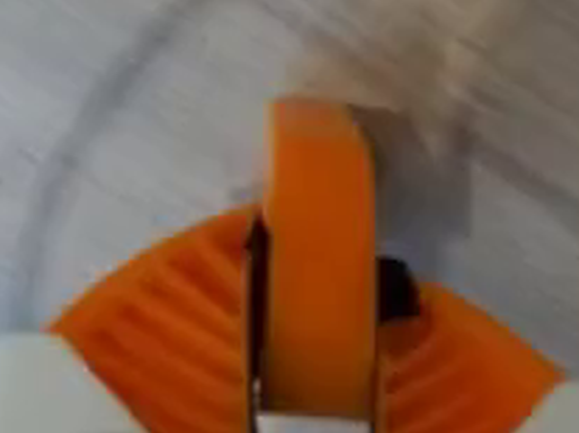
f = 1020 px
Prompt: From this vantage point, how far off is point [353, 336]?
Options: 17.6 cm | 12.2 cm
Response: 17.6 cm

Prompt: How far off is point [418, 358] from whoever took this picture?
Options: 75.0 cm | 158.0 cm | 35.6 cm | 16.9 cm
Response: 16.9 cm

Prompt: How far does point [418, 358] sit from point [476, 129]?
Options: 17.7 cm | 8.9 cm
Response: 8.9 cm

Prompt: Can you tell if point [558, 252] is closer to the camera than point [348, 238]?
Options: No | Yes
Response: No

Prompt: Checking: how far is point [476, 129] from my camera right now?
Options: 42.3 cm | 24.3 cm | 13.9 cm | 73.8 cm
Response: 24.3 cm

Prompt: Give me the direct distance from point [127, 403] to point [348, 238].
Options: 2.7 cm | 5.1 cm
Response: 5.1 cm

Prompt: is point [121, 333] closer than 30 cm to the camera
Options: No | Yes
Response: Yes

